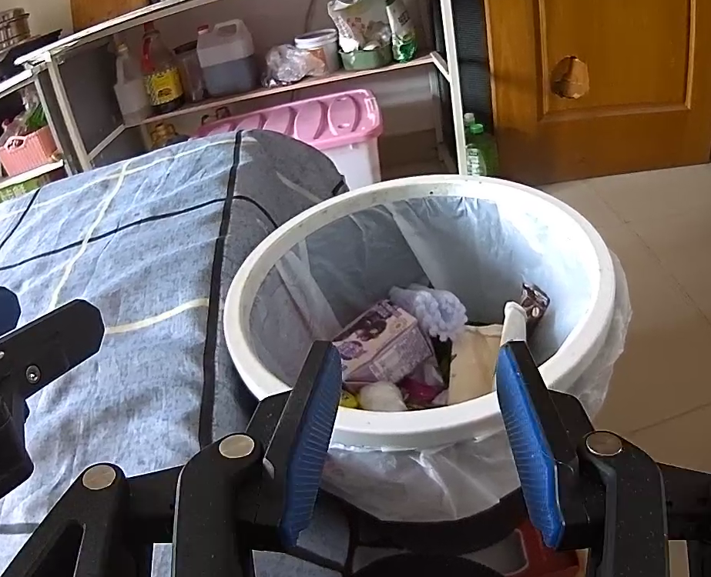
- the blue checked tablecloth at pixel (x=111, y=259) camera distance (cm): 37.1
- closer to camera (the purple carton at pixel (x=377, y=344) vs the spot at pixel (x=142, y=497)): spot at pixel (x=142, y=497)
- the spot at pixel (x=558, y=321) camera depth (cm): 30.0
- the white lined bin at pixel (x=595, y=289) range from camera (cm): 23.6
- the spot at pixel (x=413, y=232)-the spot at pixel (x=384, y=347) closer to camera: spot at pixel (x=384, y=347)
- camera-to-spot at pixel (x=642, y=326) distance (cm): 81.9
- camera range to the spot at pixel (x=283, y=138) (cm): 59.0
